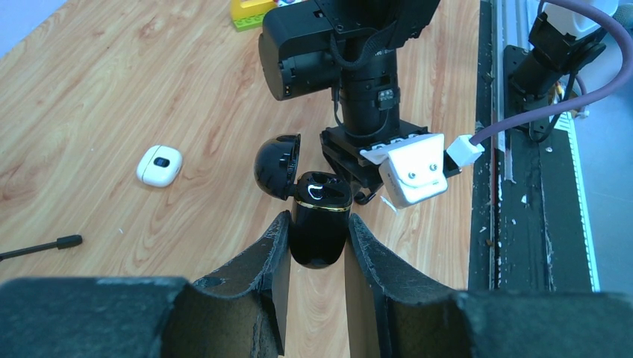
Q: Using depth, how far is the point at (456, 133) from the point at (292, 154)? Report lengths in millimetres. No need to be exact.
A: Approximately 444 mm.
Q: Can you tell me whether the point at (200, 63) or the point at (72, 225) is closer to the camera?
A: The point at (72, 225).
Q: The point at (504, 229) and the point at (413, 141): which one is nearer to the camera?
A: The point at (413, 141).
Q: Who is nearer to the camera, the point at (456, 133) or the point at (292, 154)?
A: The point at (292, 154).
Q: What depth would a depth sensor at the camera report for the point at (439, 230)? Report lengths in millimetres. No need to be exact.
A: Approximately 416 mm.
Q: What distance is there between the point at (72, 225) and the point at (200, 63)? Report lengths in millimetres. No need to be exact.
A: Approximately 291 mm.
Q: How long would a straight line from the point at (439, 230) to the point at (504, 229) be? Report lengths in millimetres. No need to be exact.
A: Approximately 93 mm.
